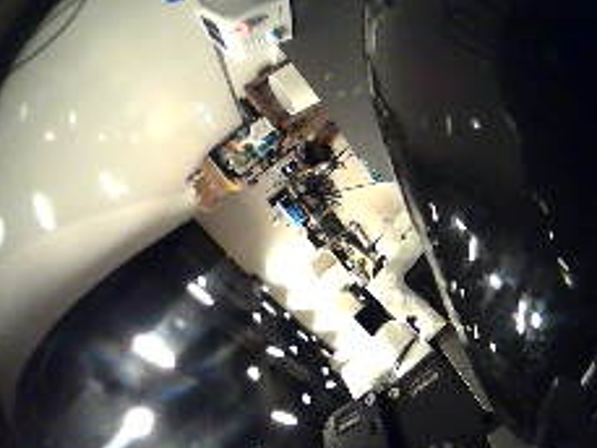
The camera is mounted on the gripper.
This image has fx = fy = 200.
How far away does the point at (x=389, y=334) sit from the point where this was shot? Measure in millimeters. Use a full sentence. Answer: Seen from the camera, the point at (x=389, y=334) lies at a depth of 377 mm.
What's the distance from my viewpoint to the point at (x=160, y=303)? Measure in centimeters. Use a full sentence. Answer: The camera is separated from the point at (x=160, y=303) by 303.8 cm.
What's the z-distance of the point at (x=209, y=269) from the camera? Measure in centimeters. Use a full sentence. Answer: The point at (x=209, y=269) lies at roughly 482.3 cm from the camera.
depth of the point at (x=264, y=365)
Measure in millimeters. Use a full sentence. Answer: Seen from the camera, the point at (x=264, y=365) lies at a depth of 3769 mm.
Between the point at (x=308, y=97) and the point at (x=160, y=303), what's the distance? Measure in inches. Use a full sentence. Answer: The vector from the point at (x=308, y=97) to the point at (x=160, y=303) has a length of 153.0 in.
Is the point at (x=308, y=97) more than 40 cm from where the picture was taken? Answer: Yes.
